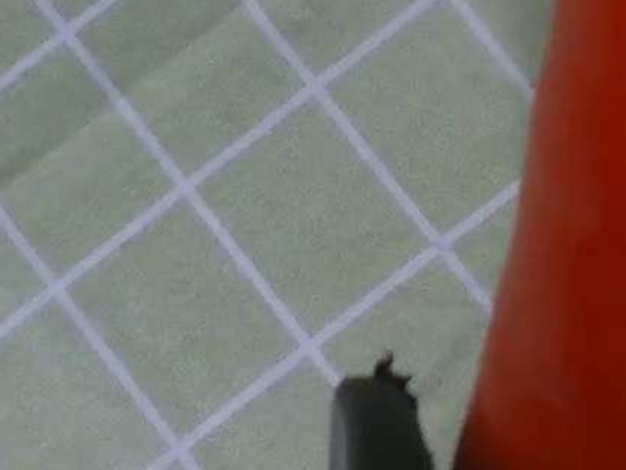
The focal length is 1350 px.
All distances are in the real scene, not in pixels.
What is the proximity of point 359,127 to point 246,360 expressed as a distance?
6.3 cm

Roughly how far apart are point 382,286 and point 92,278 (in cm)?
7.0

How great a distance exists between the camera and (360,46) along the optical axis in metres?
0.33

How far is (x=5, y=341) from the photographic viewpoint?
32.0 cm

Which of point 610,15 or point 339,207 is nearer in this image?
point 610,15

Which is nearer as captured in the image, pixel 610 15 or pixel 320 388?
pixel 610 15

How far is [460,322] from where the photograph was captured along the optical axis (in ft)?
1.09

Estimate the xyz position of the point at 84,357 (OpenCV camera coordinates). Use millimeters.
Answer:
(-55, 30, 322)

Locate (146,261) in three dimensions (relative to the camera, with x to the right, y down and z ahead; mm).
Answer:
(-40, 6, 324)

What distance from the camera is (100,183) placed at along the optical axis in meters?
0.32

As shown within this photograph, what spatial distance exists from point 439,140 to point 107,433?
0.350 feet

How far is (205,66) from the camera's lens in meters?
0.33

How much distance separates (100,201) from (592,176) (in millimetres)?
248

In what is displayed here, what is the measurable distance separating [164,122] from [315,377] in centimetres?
7.1

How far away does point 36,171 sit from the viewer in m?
0.32

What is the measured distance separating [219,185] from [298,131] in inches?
0.91

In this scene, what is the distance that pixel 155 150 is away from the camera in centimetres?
32.5

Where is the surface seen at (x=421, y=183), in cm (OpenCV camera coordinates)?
(2.6, -1.3, 33.3)

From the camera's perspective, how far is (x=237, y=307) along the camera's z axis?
0.33 metres

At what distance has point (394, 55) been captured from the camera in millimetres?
332

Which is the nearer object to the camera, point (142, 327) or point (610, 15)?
point (610, 15)
